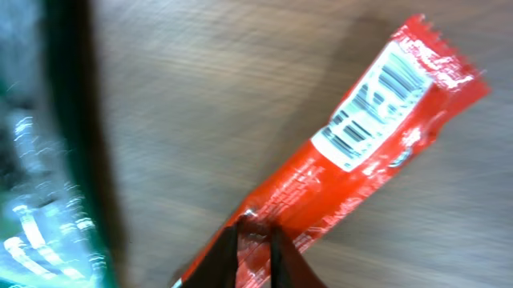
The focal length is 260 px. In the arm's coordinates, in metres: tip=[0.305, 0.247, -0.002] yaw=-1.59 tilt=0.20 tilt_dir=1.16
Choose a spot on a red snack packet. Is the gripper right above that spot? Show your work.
Red snack packet: at (419, 85)
Spot straight below the gripper: (253, 236)
Offset right in the image ≈ 0.044 m
Offset up in the image ≈ 0.057 m
Image right, in the arm's axes = (cos(yaw), sin(yaw)) = (cos(-1.59), sin(-1.59)) = (-0.019, -1.000)
Image up, in the arm's axes = (-sin(yaw), cos(yaw)) = (1.000, -0.019)
Move = offset right × image right + offset up × image up = 0.044 × (-0.019, -1.000) + 0.057 × (1.000, -0.019) = (0.056, -0.045) m
Goal = tip + move = (0.305, 0.247) + (0.056, -0.045) = (0.361, 0.202) m
Distance to move = √(0.056² + (-0.045)²) = 0.072 m
Lined up (within 0.02 m)? 0.072 ≥ 0.02, so no
